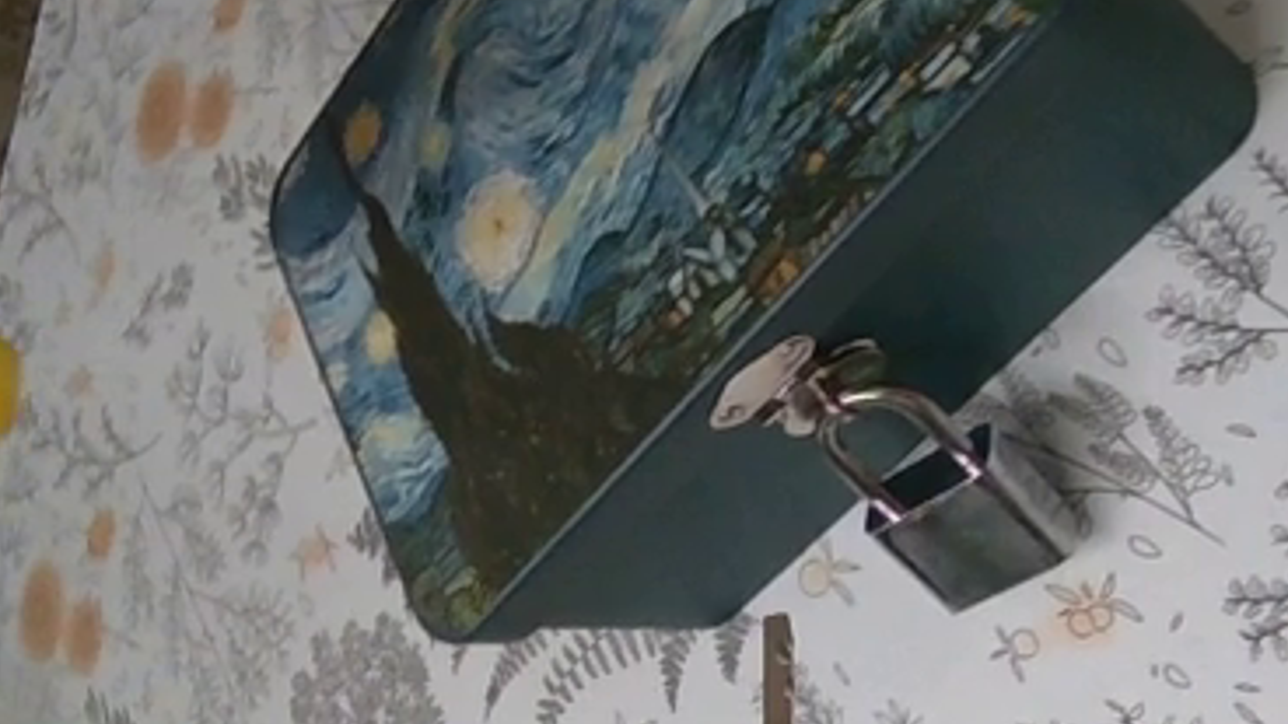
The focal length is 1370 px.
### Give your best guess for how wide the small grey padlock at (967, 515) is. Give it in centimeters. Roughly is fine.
3 centimeters

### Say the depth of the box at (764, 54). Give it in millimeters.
221 millimeters

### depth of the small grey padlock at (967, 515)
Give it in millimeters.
246 millimeters

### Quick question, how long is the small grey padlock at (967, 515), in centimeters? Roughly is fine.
5 centimeters

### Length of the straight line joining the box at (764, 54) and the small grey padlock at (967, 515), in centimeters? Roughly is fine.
9 centimeters

